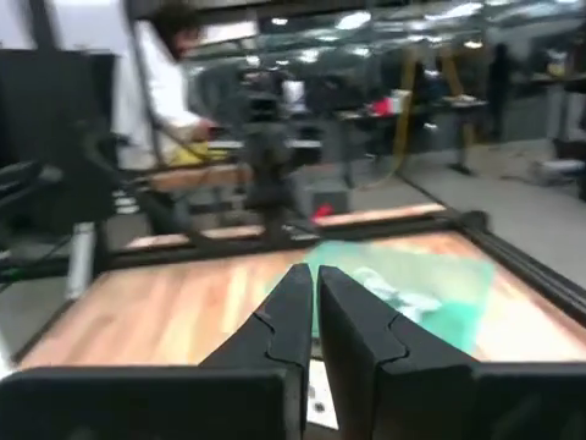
**Need the farther of the spot at pixel (188, 135) and the spot at pixel (455, 78) from the camera.**
The spot at pixel (455, 78), by depth.

**Give me the depth of the spot at pixel (352, 87).**
Roughly 4.89 meters from the viewpoint.

**Hey, which is nearer the camera, the spot at pixel (582, 199) or the spot at pixel (413, 164)?**
Going with the spot at pixel (582, 199).

**What's the range from the camera to the spot at pixel (532, 94)?**
Roughly 4.72 meters from the viewpoint.

**Please report the distance between the lens and the spot at pixel (413, 42).**
The depth is 4.73 meters.

**Calculate the distance from the spot at pixel (188, 135) to the spot at pixel (532, 94).**
Around 4.45 meters, point to point.

